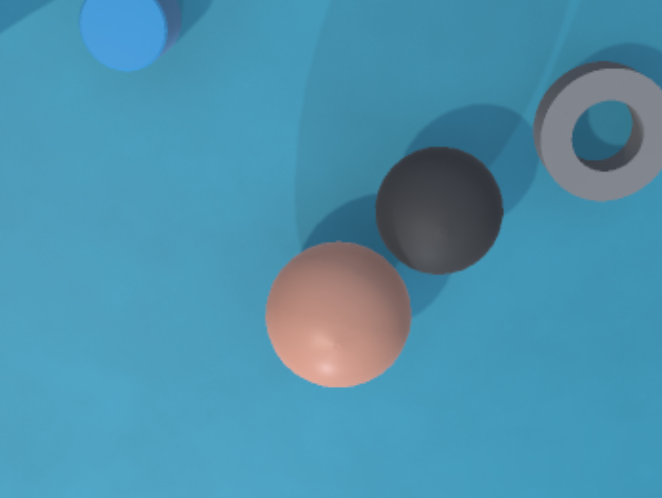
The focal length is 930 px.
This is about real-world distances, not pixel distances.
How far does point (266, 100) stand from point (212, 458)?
0.635 feet

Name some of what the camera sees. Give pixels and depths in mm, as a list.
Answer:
- ball (439, 210): 386 mm
- cylinder (130, 21): 385 mm

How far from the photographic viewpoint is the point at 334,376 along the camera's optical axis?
1.332 ft

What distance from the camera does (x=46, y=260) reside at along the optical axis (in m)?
0.46

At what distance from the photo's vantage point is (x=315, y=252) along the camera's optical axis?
0.41 m

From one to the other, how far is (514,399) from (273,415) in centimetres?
12.5

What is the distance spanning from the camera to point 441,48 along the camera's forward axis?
1.372 ft

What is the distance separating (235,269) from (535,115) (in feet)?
0.53

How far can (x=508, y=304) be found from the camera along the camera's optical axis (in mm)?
460

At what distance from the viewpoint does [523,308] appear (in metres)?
0.46

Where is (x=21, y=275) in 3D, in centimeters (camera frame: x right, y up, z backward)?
(-15.0, -1.3, -46.1)

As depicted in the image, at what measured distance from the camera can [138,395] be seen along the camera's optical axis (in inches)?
19.00

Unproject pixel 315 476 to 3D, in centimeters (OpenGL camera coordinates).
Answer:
(-0.8, -12.2, -49.7)

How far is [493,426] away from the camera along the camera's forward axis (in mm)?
484
